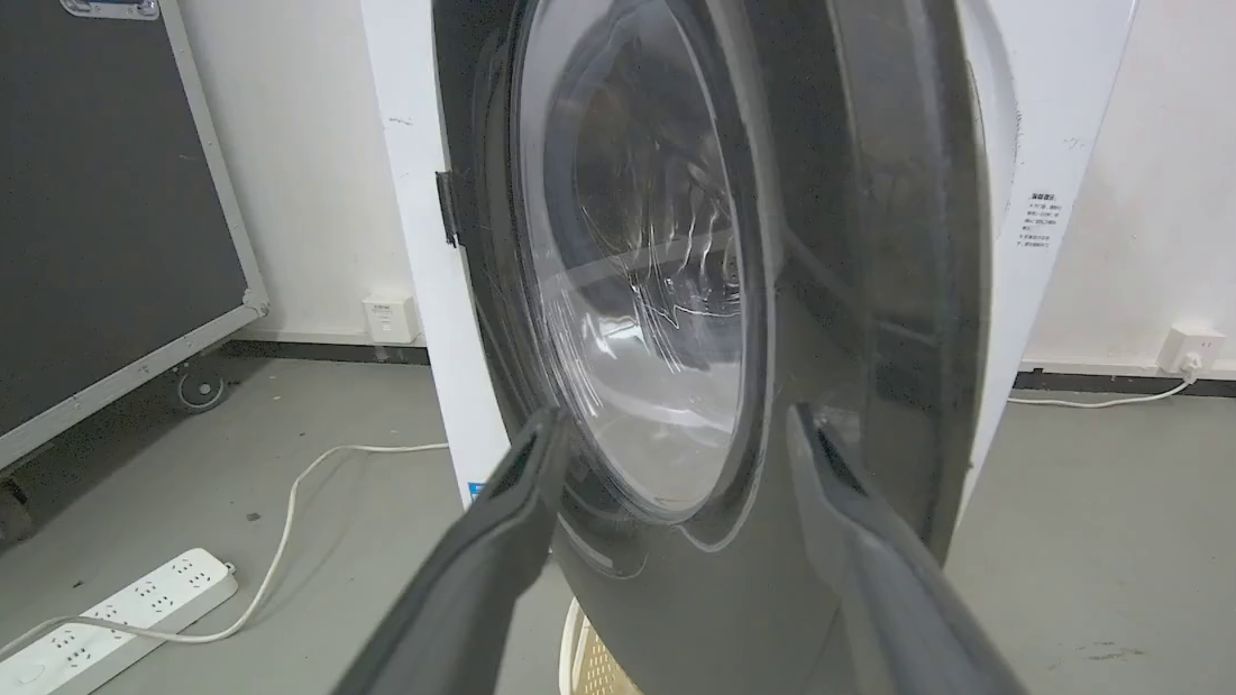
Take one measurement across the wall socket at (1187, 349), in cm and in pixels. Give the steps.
Real span ≈ 10.9 cm
Opposite edges: (1165, 341), (1215, 361)
Span in the image = √((1215 - 1165)² + (361 - 341)²) = 54 px
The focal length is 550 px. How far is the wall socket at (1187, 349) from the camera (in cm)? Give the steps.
Distance = focal length · real span / span in the image = 550 · 10.9 / 54 = 111.0 cm
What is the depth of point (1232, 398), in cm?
114.1
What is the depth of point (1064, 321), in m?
1.08
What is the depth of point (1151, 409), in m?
1.10
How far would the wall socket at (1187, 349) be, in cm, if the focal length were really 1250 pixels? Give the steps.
Distance = focal length · real span / span in the image = 1250 · 10.9 / 54 = 252.3 cm
